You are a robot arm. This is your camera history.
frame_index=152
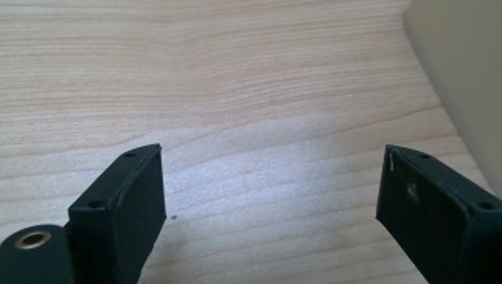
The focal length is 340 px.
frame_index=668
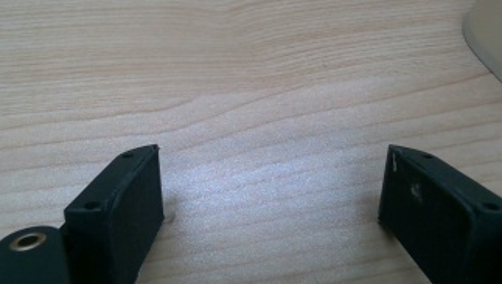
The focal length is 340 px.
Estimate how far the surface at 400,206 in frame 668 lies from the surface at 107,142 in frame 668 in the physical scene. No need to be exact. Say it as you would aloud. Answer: Nine centimetres.
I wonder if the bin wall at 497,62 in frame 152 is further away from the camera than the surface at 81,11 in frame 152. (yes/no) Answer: No.
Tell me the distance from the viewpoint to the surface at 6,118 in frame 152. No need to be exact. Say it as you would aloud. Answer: Thirteen centimetres.
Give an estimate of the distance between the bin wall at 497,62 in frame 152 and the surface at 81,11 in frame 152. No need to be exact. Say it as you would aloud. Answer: Eighteen centimetres.
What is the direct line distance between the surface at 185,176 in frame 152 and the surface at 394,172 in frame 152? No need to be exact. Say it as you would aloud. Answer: Seven centimetres.
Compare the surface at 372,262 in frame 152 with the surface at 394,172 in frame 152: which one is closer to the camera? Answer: The surface at 394,172 in frame 152.
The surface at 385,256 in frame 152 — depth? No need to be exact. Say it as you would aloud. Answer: Twelve centimetres.
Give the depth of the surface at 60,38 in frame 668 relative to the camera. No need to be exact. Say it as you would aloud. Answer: Fourteen centimetres.
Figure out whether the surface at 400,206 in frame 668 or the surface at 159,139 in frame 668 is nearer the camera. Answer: The surface at 400,206 in frame 668.
